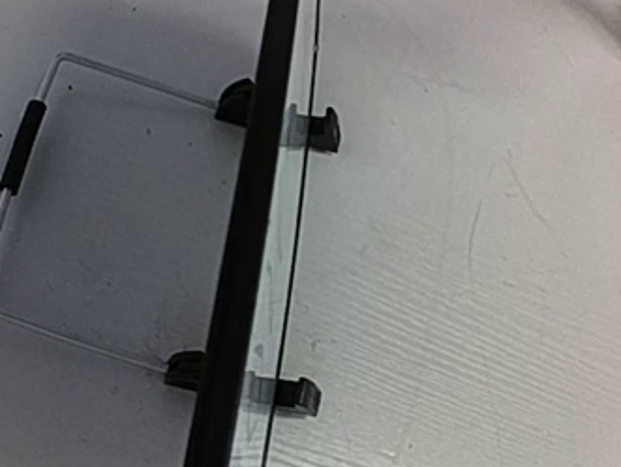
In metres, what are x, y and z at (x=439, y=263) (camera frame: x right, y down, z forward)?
(0.078, 0.018, 0.379)

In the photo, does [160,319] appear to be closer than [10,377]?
No

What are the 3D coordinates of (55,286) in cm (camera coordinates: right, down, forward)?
(-12.4, 2.7, 29.5)

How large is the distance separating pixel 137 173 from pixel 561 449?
297 mm

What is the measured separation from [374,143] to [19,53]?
0.225m

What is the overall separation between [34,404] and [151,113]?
0.176 meters

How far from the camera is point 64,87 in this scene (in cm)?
34.3

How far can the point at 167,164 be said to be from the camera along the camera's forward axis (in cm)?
34.4

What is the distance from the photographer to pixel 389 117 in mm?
413

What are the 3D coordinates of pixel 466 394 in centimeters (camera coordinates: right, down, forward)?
(8.9, 9.0, 34.7)

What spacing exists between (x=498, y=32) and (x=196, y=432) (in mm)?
490

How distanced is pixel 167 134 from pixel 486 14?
305 millimetres

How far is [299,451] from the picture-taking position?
11.91 inches

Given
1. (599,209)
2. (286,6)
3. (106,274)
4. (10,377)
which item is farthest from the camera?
(599,209)

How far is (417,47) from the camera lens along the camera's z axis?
17.86 inches

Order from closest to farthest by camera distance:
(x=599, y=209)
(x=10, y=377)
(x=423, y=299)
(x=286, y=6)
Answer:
(x=286, y=6), (x=10, y=377), (x=423, y=299), (x=599, y=209)

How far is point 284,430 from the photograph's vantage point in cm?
30.4

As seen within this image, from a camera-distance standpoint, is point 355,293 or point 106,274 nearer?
point 106,274

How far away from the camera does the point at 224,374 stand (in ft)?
0.273

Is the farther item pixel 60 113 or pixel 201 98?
pixel 201 98

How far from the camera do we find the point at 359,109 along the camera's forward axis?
1.338 feet

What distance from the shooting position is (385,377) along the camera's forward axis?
0.335 metres

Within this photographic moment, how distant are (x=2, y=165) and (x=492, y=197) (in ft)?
0.996
